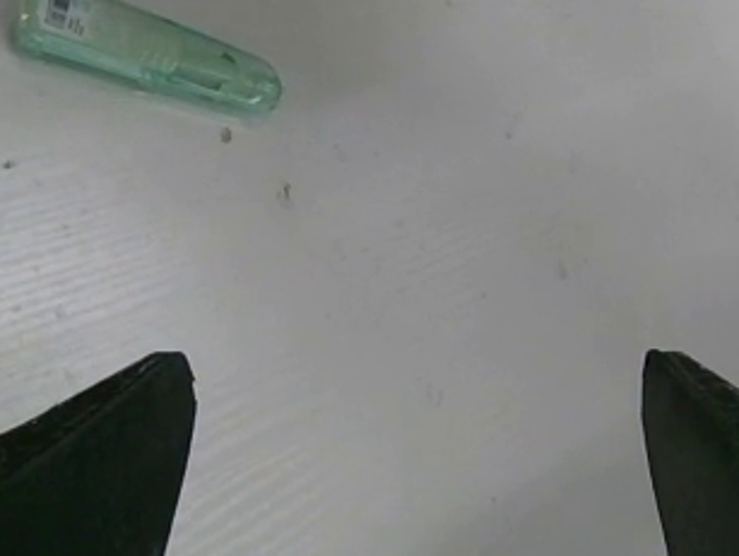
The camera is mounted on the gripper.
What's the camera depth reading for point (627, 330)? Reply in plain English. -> It's 38 centimetres away.
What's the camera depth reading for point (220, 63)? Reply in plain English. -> It's 31 centimetres away.
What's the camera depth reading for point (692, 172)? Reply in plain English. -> It's 44 centimetres away.
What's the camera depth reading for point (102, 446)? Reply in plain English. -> It's 12 centimetres away.
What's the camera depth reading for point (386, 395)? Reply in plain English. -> It's 32 centimetres away.
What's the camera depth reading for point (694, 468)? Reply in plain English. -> It's 11 centimetres away.
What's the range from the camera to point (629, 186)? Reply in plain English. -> Depth: 41 centimetres.
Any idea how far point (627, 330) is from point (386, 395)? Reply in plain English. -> I'd say 12 centimetres.
